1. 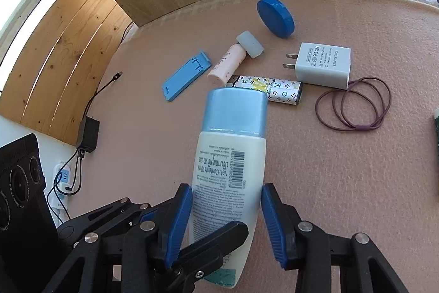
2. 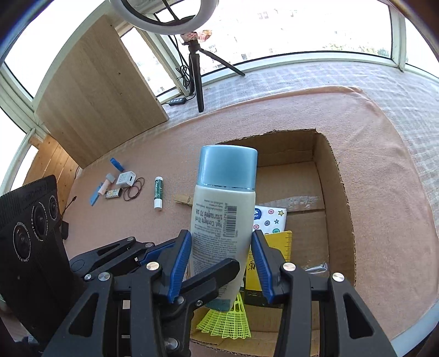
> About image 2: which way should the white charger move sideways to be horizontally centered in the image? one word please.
right
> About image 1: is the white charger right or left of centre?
right
